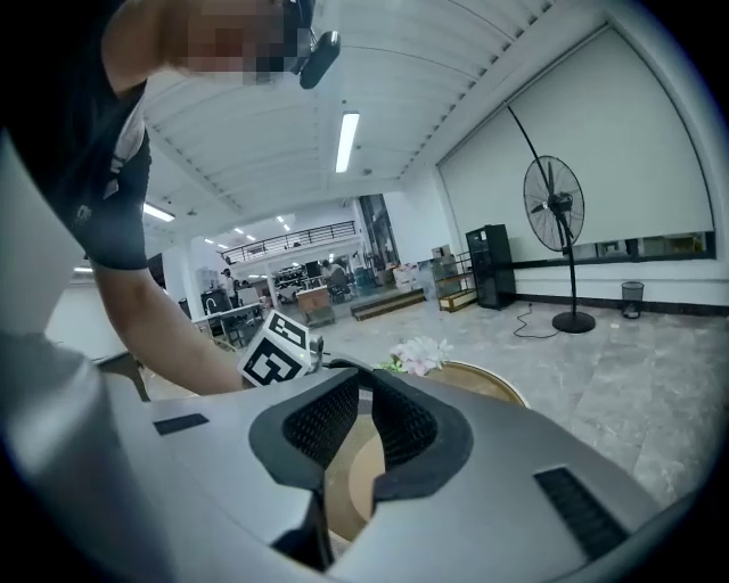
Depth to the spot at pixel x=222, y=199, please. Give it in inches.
93.0in
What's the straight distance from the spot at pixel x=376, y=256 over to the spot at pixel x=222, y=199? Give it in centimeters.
376.1cm
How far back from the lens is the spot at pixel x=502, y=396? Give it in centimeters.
35.7cm
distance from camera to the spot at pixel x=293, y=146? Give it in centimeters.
200.0cm
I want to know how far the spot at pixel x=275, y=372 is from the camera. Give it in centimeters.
14.9cm
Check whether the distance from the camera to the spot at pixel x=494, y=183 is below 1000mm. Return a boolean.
false
